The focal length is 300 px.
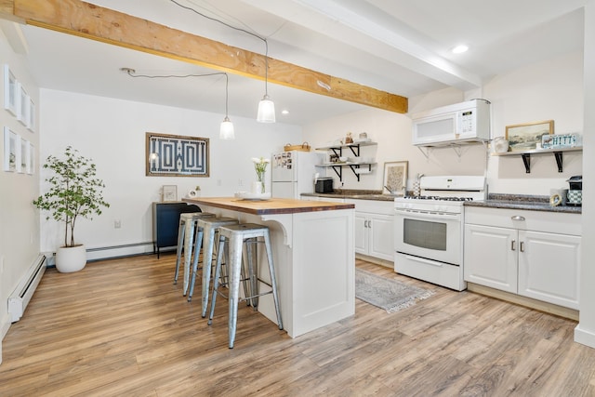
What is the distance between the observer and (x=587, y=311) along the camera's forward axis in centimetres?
204

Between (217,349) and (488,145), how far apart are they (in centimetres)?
343

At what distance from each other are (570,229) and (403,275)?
5.35ft

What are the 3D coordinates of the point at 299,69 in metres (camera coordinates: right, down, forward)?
(0.02, -1.32, 3.08)

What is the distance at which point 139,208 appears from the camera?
4.54 meters

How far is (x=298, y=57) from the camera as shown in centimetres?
289

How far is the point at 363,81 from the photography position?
3.60 meters

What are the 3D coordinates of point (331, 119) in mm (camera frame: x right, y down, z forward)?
(626, -1457, 5566)

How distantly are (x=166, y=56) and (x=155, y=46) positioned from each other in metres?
0.11

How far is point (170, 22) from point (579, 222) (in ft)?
11.3

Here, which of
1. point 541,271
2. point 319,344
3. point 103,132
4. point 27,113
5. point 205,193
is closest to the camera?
point 319,344

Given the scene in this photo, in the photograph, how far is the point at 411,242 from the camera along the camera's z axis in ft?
11.2

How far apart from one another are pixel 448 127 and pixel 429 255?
58.4 inches

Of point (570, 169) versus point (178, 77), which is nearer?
point (570, 169)

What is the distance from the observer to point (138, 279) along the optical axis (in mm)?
3391

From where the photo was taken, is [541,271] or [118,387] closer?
[118,387]

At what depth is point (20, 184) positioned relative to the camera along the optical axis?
2.86 m

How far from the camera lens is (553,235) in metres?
2.43

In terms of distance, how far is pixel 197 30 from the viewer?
2.37 meters

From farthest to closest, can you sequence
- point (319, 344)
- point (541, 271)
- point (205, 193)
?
point (205, 193) > point (541, 271) > point (319, 344)

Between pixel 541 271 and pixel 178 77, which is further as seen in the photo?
pixel 178 77

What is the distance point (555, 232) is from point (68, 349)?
3.66m

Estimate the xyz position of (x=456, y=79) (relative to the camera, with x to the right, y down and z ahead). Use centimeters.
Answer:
(168, -126, 320)
